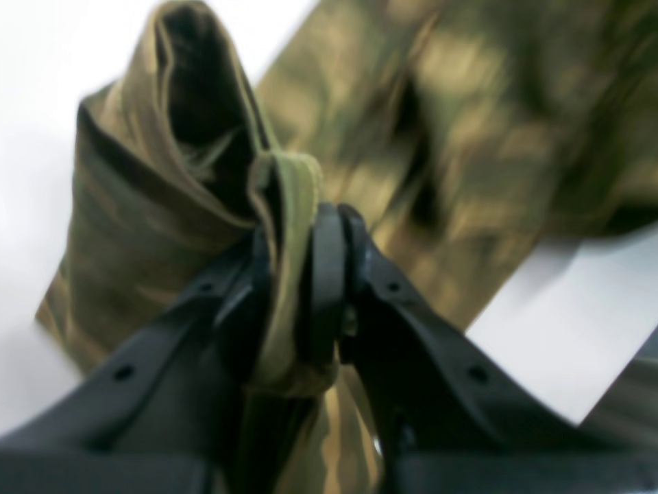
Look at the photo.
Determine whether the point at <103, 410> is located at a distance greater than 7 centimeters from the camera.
no

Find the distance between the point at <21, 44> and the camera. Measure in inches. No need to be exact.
8 inches

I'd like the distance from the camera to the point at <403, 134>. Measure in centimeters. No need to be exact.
21 centimeters

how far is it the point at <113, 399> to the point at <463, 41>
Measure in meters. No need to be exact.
0.25 meters

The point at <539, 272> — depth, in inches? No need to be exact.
10 inches

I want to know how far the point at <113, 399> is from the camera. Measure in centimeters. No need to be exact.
5 centimeters

